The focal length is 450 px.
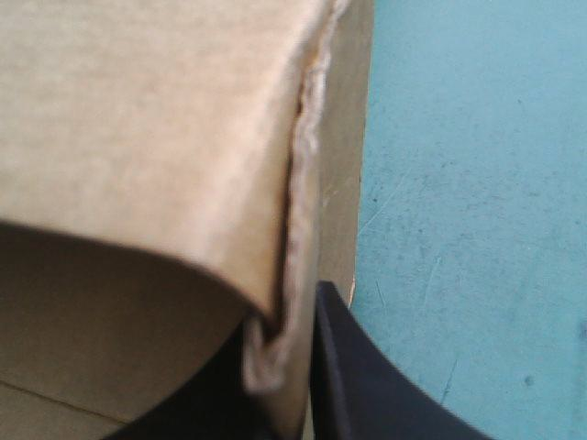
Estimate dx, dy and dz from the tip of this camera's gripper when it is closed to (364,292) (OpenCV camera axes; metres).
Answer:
(0.037, 0.017, 0.117)

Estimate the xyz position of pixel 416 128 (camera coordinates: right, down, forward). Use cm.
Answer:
(7.9, -4.5, 28.9)

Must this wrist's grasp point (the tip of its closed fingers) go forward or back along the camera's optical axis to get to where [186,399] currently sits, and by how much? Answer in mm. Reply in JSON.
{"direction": "back", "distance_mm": 53}

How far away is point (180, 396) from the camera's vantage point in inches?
2.77

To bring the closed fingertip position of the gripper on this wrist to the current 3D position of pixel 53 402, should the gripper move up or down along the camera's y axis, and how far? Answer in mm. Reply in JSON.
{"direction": "down", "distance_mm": 57}

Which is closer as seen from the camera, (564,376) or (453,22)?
(564,376)

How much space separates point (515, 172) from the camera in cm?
26.4

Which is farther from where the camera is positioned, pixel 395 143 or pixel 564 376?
pixel 395 143

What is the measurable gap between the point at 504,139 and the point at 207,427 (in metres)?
0.266

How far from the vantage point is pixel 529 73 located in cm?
30.0

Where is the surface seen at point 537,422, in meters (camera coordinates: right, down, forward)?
(0.108, 0.098, 0.201)

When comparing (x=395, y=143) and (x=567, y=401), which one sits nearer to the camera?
(x=567, y=401)

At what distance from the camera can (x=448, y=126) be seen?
28.6 cm

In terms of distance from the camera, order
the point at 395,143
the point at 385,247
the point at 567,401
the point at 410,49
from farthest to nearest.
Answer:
the point at 410,49 > the point at 395,143 > the point at 385,247 > the point at 567,401

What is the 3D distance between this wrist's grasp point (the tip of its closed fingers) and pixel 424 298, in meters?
0.131

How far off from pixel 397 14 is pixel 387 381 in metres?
0.323

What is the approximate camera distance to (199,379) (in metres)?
0.075

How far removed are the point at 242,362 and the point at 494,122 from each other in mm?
256

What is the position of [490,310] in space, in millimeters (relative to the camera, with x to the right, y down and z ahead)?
(99, 56, 227)

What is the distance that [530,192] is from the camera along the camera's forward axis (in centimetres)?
25.7

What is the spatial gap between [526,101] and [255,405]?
28.5 cm

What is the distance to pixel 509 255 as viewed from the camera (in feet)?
0.789

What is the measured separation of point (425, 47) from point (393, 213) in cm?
13.7

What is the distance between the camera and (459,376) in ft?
0.701

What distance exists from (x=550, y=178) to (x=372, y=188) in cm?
9.9

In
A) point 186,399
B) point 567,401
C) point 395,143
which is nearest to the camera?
point 186,399

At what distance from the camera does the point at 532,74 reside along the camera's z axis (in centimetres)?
30.0
